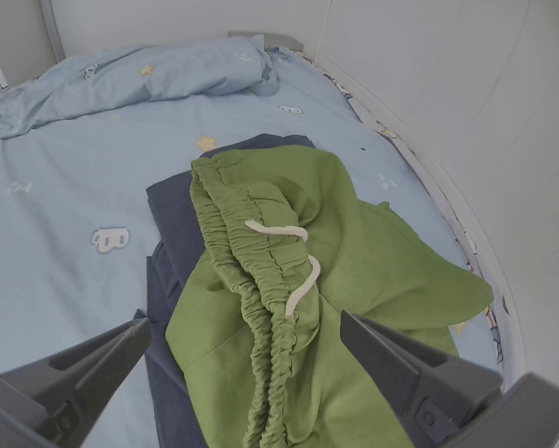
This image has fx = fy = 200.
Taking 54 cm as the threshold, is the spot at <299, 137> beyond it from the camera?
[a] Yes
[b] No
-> [b] No
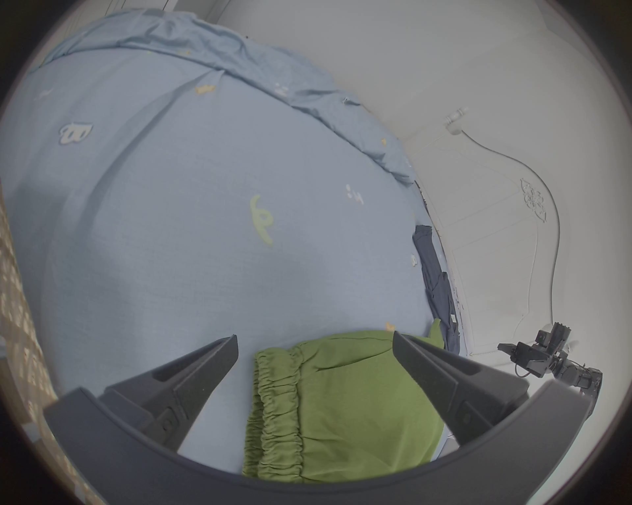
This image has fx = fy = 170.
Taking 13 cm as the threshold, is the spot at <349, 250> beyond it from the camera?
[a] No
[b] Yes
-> [b] Yes
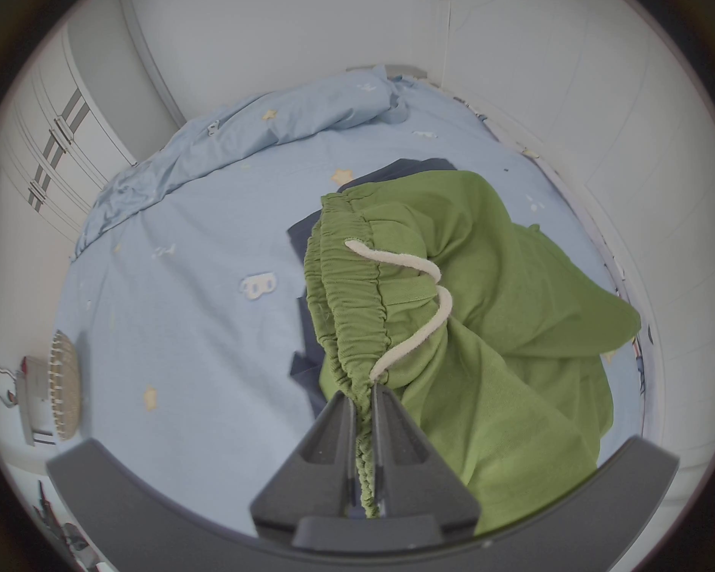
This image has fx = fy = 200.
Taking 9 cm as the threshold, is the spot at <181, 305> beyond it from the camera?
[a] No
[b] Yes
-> [b] Yes
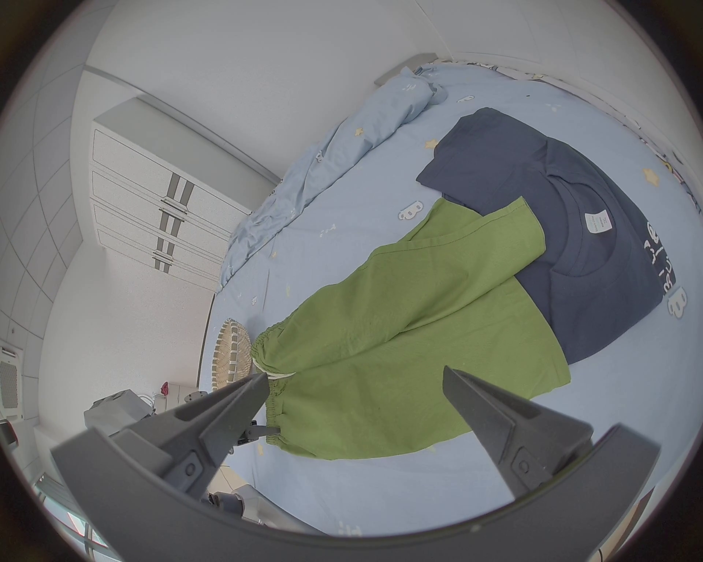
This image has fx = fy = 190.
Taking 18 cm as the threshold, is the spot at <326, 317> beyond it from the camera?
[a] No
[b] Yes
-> [b] Yes
